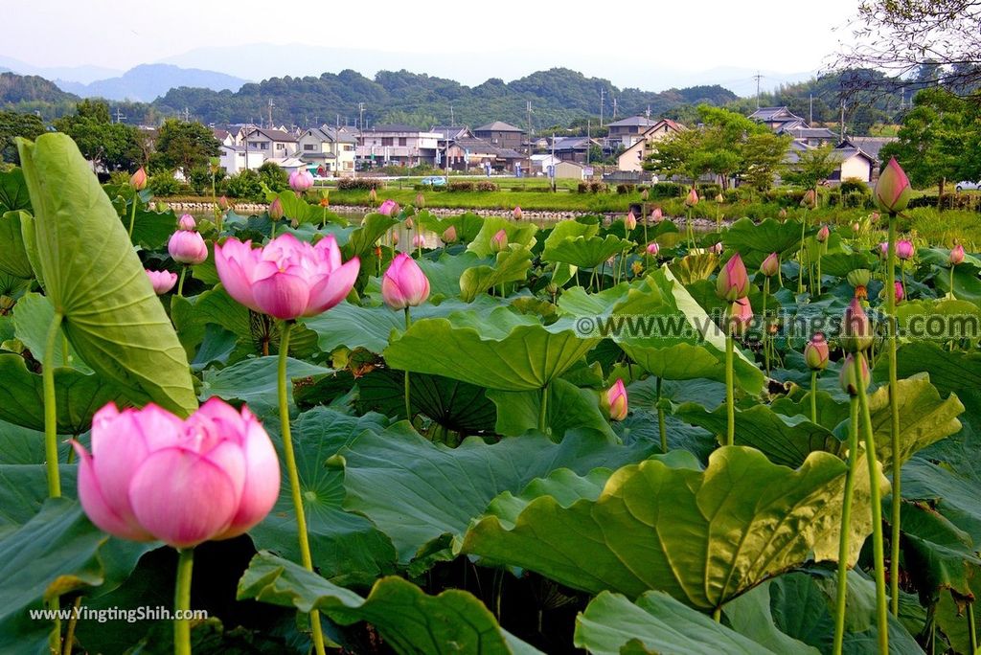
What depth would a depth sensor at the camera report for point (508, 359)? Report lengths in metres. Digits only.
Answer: 1.47
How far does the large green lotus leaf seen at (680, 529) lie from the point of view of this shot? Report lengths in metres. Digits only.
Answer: 1.42
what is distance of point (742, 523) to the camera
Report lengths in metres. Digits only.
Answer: 1.42
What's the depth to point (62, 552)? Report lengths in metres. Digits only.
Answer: 1.40
